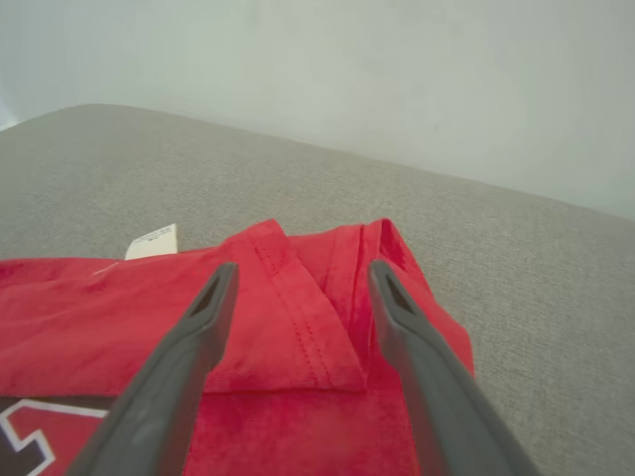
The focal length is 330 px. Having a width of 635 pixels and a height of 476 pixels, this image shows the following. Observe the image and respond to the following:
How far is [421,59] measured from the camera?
1.314 ft

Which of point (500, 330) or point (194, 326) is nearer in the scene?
point (194, 326)

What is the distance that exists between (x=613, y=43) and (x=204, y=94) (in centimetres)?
54.8

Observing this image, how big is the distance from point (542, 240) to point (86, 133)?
48.5cm

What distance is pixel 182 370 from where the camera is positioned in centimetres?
6.8

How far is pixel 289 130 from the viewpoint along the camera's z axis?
0.535 meters

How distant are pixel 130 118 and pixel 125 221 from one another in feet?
0.838

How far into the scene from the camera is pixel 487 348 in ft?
0.493

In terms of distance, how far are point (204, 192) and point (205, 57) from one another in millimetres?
368

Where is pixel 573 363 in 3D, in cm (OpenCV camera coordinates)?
(11.9, 5.8, 14.2)

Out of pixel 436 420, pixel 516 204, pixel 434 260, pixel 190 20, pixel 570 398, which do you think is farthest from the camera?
pixel 190 20

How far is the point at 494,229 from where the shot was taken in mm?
217

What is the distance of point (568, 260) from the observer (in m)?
0.192

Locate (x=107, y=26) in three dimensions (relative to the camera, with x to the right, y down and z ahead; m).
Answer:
(-0.367, -0.370, 0.571)

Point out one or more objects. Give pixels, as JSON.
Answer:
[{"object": "folded hem", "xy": [301, 324]}]

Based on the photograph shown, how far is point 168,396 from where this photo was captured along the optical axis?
0.062 m

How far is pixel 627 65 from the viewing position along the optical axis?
0.320m

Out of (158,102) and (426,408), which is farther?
(158,102)
